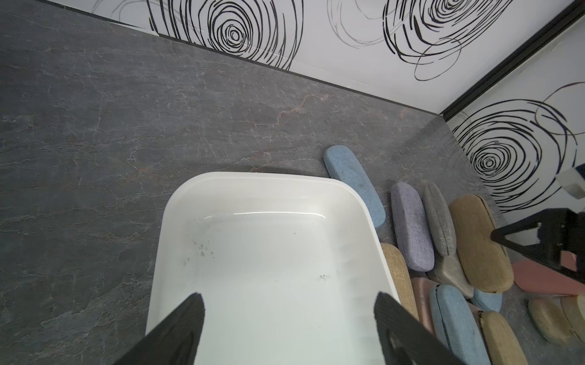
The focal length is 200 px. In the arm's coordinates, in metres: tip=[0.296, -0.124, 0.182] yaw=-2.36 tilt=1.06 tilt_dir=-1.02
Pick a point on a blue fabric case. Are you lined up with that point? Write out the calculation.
Blue fabric case: at (342, 164)
Where the gripper would land if lowered vertically: (233, 310)
Gap right in the image: about 0.158 m
Gap up in the image: about 0.216 m
Image right, in the arm's axes = (cos(yaw), sin(yaw)) = (cos(-2.36), sin(-2.36)) = (-0.710, -0.704)
Image up, in the arm's axes = (-sin(yaw), cos(yaw)) = (0.704, -0.710)
Move = gap right * image right + gap up * image up = 0.158 * (-0.710, -0.704) + 0.216 * (0.704, -0.710) = (0.040, -0.265) m
New position = tip + move = (0.296, -0.124) + (0.040, -0.265) = (0.336, -0.389) m
Length of the move = sqrt(0.040^2 + (-0.265)^2) = 0.268 m
Lined up (within 0.02 m)? 0.268 >= 0.02, so no
